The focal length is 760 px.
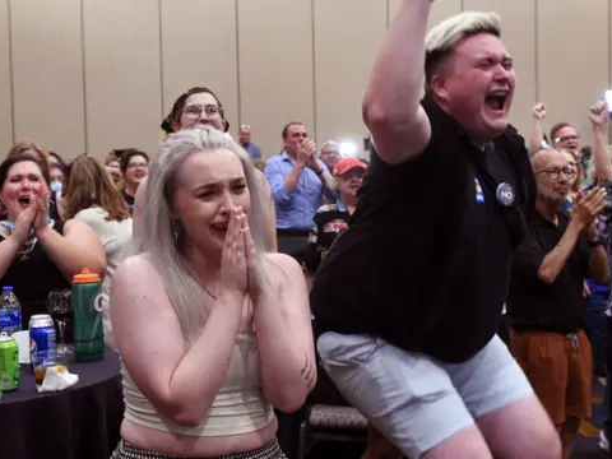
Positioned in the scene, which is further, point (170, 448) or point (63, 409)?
point (63, 409)

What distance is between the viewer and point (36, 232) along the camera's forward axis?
9.61 ft

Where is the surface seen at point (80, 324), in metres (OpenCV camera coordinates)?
(-0.72, 0.30, 2.49)

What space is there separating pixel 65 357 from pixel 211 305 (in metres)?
1.08

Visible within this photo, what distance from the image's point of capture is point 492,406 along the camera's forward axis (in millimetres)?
1785

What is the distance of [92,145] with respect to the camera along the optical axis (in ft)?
30.9

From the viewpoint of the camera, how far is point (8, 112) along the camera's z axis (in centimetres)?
927

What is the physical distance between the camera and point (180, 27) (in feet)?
30.7

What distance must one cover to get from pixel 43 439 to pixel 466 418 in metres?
1.15

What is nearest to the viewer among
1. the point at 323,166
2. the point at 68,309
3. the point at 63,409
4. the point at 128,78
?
the point at 63,409

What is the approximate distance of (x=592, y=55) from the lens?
380 inches

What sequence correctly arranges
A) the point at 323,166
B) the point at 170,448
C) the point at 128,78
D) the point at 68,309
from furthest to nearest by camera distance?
the point at 128,78
the point at 323,166
the point at 68,309
the point at 170,448

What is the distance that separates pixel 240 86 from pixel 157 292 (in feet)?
26.5

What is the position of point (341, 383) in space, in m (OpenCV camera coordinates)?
(0.08, 0.37, 1.82)

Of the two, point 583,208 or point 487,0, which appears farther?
point 487,0

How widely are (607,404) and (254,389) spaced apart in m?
2.37

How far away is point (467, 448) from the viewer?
1.59 meters

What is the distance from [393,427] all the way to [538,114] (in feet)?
11.4

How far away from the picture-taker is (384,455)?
2800mm

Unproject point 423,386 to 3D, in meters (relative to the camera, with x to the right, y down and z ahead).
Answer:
(0.26, 0.35, 1.67)

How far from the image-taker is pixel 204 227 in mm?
1690

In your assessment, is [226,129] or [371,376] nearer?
[371,376]

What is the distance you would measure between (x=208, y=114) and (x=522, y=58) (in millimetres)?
7424
